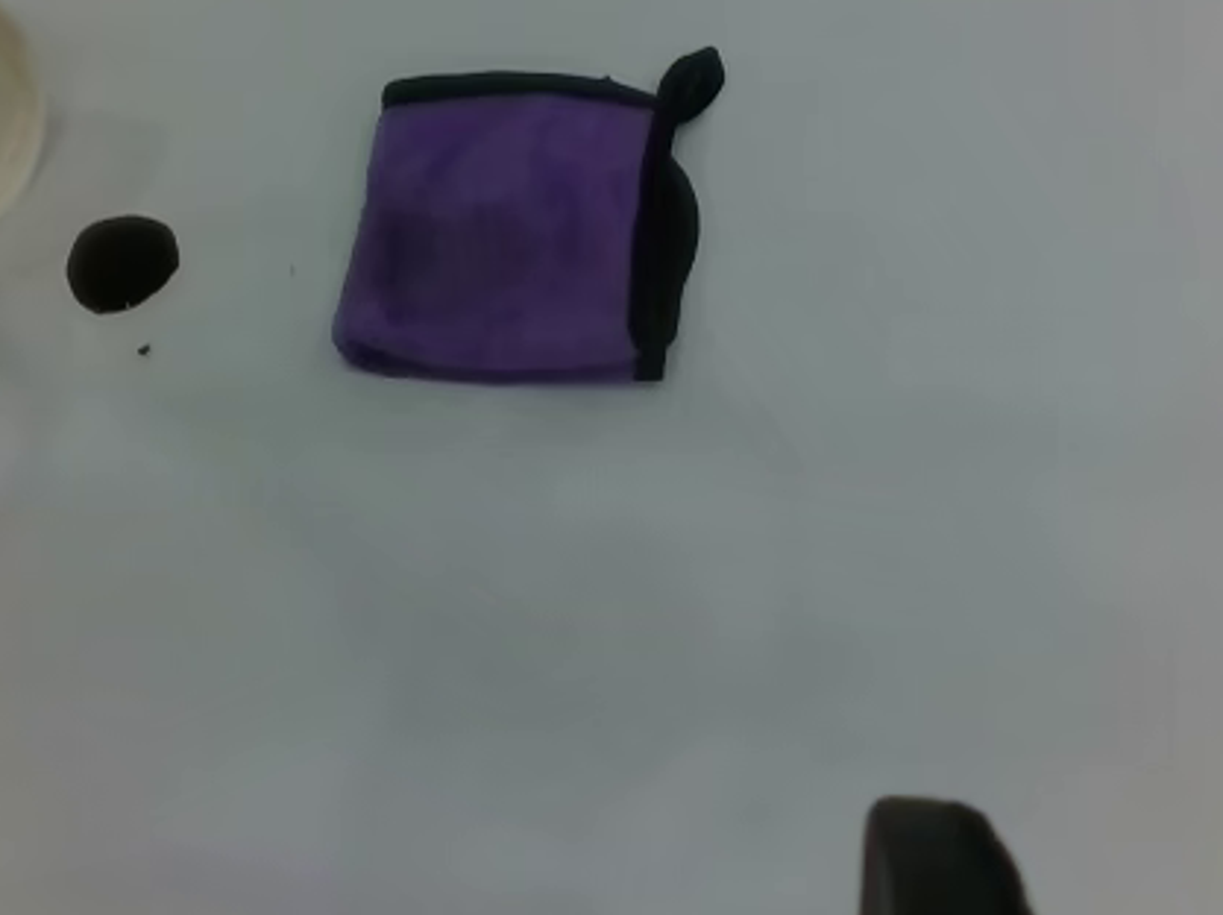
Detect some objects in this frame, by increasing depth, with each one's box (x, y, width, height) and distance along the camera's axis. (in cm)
- purple cloth: [334, 50, 387, 334], 59.5 cm
- small black round object: [67, 217, 112, 97], 61.1 cm

